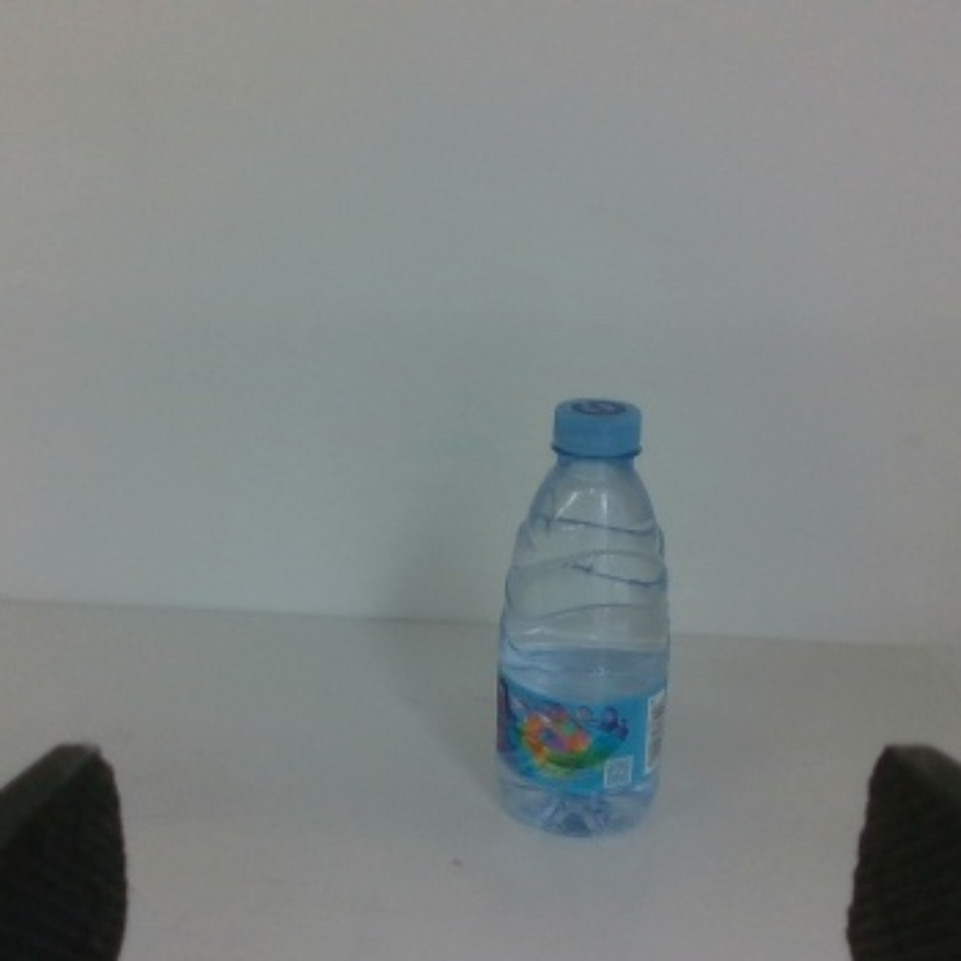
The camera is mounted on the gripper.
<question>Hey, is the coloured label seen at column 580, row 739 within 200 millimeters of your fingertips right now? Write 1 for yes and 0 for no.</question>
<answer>0</answer>
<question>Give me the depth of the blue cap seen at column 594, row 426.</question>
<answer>438 millimeters from the camera.</answer>
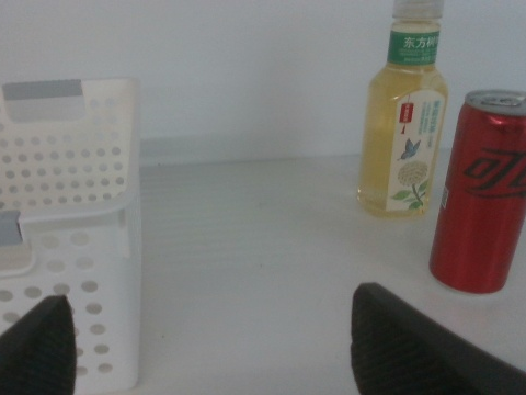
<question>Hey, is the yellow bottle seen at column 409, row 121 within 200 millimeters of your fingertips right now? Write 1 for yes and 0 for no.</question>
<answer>0</answer>
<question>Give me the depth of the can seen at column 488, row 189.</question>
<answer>335 millimeters from the camera.</answer>
